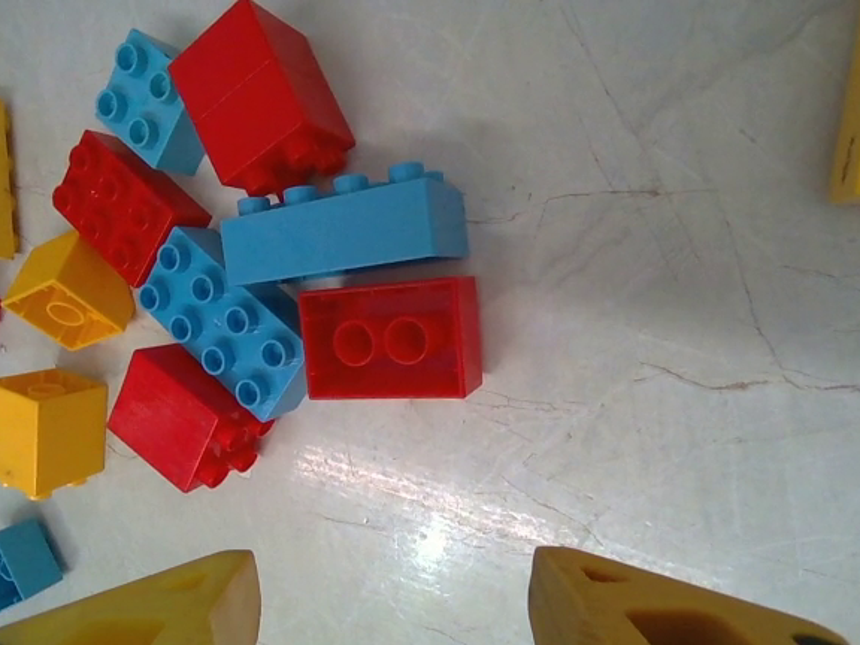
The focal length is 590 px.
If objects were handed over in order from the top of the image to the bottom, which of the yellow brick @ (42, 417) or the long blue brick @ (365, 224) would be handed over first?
The long blue brick
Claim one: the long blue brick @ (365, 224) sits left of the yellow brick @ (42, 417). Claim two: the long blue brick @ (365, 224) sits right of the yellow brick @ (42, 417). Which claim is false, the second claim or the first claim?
The first claim
